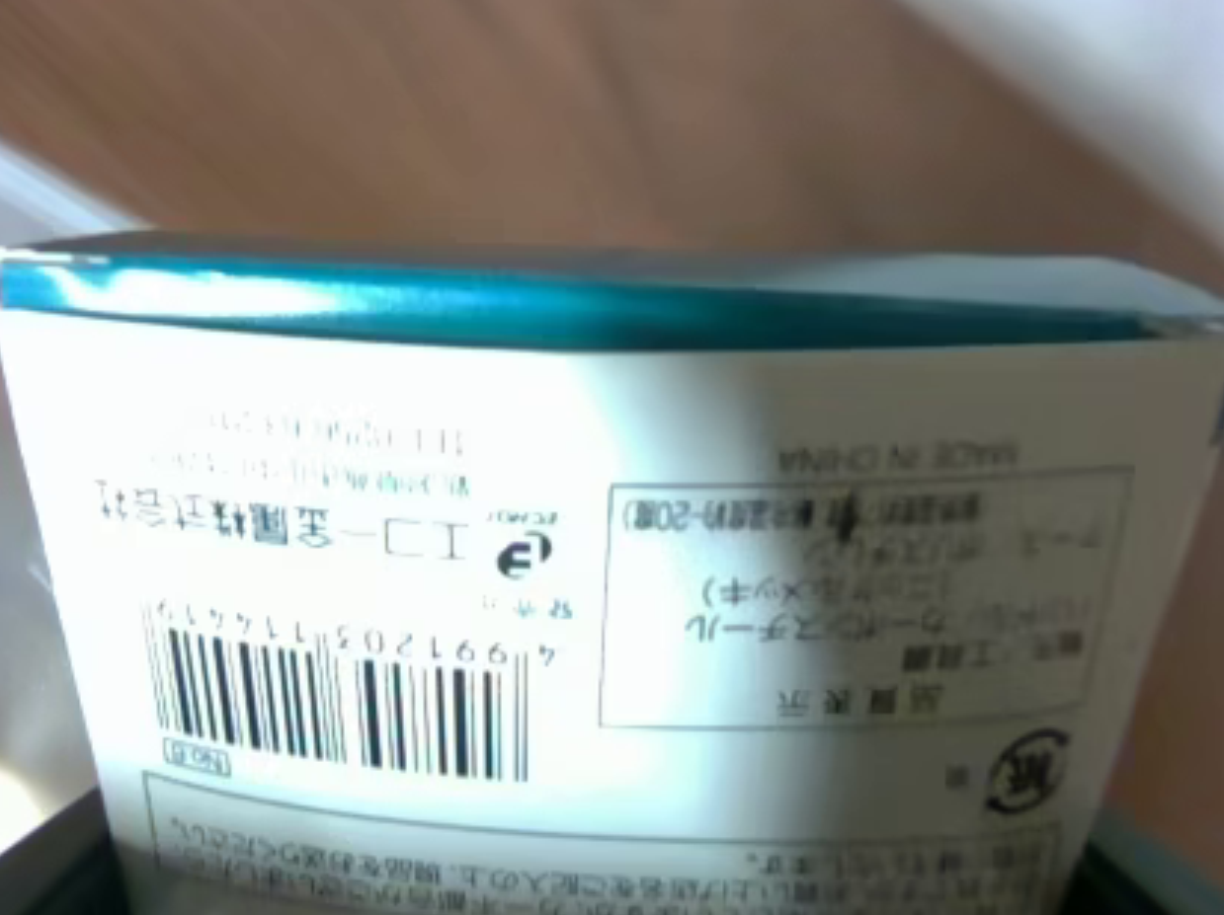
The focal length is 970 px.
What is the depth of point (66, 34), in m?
0.351
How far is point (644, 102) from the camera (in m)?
0.376
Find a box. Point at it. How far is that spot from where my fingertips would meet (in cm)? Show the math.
Where the fingertips would meet: pixel (555, 814), depth ≈ 9.5 cm
Box: pixel (614, 570), depth ≈ 5.7 cm
Forward = object depth - fingertip depth = 5.7 - 9.5 = -3.8 cm
Right of the fingertips ≈ 0.4 cm
Down from the fingertips ≈ -2.8 cm
Total distance = √(forward² + right² + down²) = √((-3.8)² + 0.4² + (-2.8)²) = 4.7 cm
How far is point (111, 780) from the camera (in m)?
0.069
